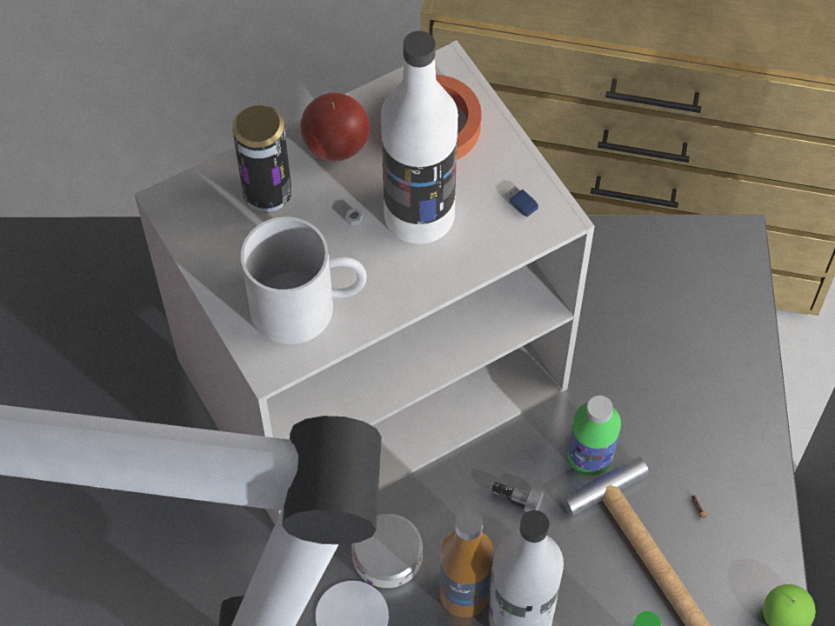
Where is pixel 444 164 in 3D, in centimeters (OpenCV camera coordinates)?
(2.7, -14.9, 177.9)

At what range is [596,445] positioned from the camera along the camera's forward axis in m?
2.122

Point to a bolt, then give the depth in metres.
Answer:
(519, 495), 2.165 metres

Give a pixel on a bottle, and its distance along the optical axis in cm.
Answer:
(466, 566), 198.1 cm

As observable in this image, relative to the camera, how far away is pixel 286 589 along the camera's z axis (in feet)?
5.439

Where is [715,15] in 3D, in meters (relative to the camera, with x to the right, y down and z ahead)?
(0.468, -0.468, 2.791)

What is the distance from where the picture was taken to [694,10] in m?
2.795

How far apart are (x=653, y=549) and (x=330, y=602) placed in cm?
39.2

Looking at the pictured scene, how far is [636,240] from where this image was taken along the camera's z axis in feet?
7.754

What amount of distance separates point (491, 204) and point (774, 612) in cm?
59.3

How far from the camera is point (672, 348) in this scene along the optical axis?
2.287 meters

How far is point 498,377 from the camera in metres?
2.257

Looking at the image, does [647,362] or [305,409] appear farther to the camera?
[647,362]

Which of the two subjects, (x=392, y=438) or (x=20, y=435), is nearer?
(x=20, y=435)

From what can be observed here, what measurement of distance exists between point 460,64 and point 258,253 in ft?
1.187

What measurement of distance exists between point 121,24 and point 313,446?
2.383 meters

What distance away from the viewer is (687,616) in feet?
6.861

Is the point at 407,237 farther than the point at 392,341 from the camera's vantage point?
No

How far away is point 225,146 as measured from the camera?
3545 mm
